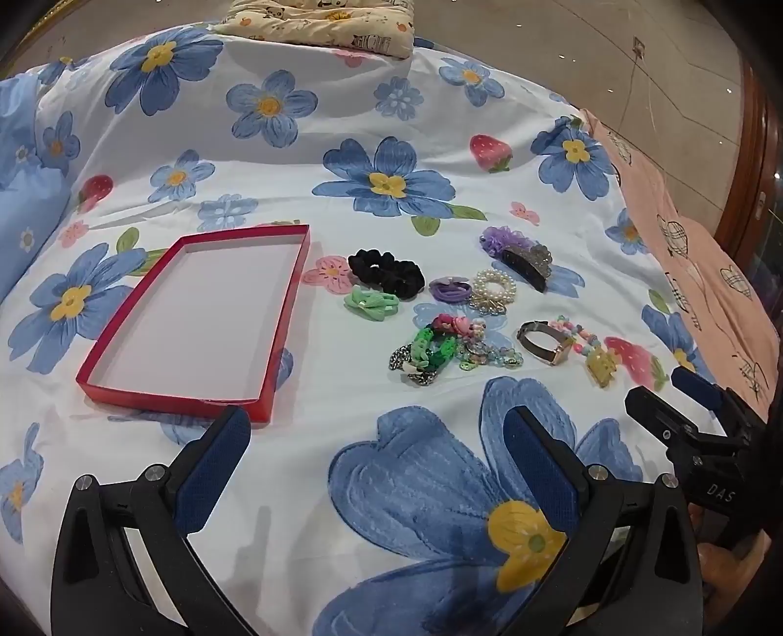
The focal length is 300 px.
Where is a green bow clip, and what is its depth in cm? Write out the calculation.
Position in the image: (370, 304)
Edge pixels: (344, 297), (398, 312)
Apparent size = √((398 - 344)² + (312 - 297)²) = 56 px
Actual size ≈ 5.8 cm
Depth = focal length × actual size / apparent size = 300 × 5.8 / 56 = 31.1 cm
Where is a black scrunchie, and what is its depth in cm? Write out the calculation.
Position in the image: (387, 272)
Edge pixels: (348, 257), (424, 287)
Apparent size = √((424 - 348)² + (287 - 257)²) = 82 px
Actual size ≈ 9.4 cm
Depth = focal length × actual size / apparent size = 300 × 9.4 / 82 = 34.4 cm
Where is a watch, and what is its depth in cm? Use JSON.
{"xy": [546, 340], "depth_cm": 29.8}
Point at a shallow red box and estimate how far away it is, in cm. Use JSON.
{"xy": [289, 299], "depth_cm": 29.0}
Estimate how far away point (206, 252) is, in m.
0.387
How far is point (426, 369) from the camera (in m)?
0.250
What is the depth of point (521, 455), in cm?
9.1
